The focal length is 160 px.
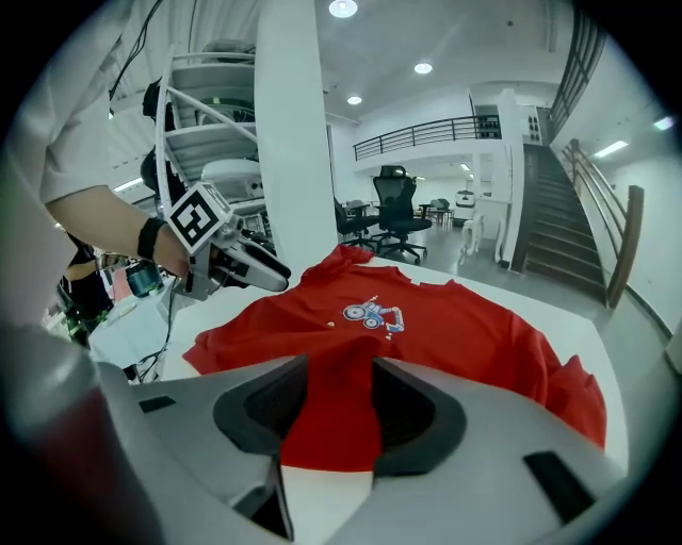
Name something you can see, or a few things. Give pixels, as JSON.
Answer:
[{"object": "hem", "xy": [320, 446]}]

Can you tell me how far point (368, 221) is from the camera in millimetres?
2098

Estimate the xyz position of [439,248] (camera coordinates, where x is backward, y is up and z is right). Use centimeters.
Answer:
(-219.8, 44.6, 149.8)

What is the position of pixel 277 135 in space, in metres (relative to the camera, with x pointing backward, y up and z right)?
(-0.503, 0.581, -0.258)

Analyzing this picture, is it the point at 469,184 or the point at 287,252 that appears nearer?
the point at 287,252

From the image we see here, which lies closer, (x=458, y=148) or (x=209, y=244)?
(x=209, y=244)

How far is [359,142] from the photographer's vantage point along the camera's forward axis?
5618mm

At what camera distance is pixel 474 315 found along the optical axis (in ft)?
0.71

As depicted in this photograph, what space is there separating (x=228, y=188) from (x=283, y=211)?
0.35 metres

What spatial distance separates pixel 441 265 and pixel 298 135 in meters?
1.78

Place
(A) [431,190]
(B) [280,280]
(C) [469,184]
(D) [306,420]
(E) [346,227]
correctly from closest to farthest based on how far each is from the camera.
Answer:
(D) [306,420] < (B) [280,280] < (E) [346,227] < (C) [469,184] < (A) [431,190]

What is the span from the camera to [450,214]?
4304 millimetres

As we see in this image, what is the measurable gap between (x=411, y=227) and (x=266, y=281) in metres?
1.71

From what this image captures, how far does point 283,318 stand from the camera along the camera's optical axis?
268 mm

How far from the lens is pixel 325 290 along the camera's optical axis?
0.36m

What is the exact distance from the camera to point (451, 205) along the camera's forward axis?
429.7 centimetres

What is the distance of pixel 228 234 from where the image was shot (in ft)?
0.64

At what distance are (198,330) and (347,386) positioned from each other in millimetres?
313
